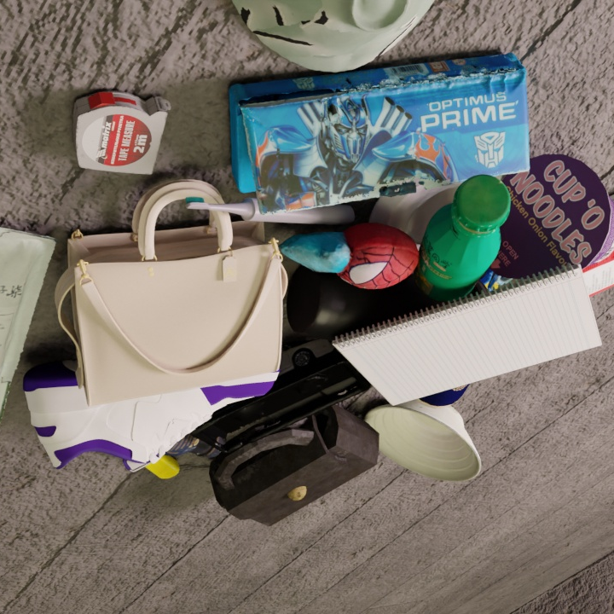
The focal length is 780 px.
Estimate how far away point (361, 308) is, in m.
0.777
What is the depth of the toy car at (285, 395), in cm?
88.2
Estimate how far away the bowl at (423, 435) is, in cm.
110.3
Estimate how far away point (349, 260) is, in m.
0.692
